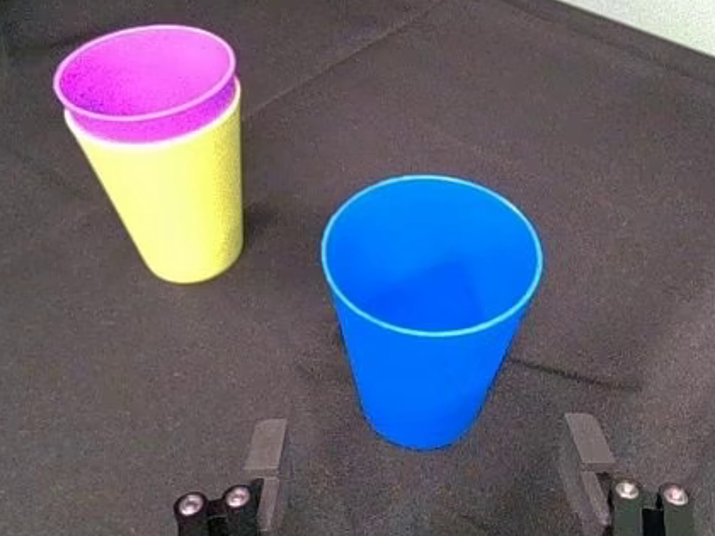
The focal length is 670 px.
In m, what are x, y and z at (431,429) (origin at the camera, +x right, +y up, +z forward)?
(0.025, -0.054, 0.226)

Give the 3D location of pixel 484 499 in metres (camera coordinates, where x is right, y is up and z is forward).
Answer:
(0.043, -0.078, 0.229)

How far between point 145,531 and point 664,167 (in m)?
0.294

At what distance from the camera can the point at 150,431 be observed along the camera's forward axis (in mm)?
248

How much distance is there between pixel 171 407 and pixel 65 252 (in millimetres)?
103

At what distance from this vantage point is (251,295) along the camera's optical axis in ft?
0.953

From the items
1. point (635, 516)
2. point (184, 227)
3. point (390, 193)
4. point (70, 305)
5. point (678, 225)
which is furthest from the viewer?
point (678, 225)

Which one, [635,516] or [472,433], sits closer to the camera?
[635,516]

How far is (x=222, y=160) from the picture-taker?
0.252 metres

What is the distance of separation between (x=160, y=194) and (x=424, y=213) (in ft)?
0.323

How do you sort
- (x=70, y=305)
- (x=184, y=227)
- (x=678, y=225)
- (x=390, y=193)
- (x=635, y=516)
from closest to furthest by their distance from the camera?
(x=635, y=516)
(x=390, y=193)
(x=184, y=227)
(x=70, y=305)
(x=678, y=225)

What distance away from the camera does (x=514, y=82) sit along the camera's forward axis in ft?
1.313

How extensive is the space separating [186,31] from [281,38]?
0.190 metres

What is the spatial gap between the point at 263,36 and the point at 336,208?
0.178 m

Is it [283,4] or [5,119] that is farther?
[283,4]

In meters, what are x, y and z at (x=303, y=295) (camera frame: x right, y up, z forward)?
(-0.023, -0.011, 0.290)

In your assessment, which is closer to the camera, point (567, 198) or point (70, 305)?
point (70, 305)

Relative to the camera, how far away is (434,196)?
0.717 feet

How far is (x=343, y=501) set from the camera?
9.05 inches

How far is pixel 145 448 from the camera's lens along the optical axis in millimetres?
244

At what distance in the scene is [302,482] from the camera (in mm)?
235

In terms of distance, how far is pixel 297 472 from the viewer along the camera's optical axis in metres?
0.237
